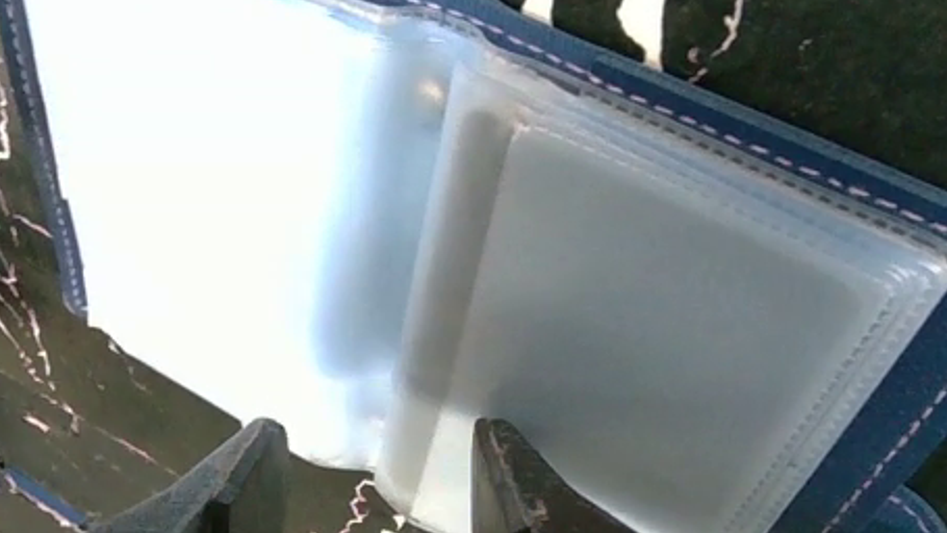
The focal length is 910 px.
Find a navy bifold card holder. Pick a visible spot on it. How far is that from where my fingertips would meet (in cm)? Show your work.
Where the fingertips would meet: at (372, 437), depth ≈ 14.9 cm
Navy bifold card holder: at (421, 225), depth ≈ 13.4 cm
Ahead = object depth - fingertip depth = 13.4 - 14.9 = -1.5 cm
Right of the fingertips ≈ 0.8 cm
Down from the fingertips ≈ -3.3 cm
Total distance = √(ahead² + right² + down²) = √((-1.5)² + 0.8² + (-3.3)²) = 3.7 cm
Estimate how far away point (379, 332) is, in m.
0.15
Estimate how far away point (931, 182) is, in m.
0.10
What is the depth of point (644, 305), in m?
0.12
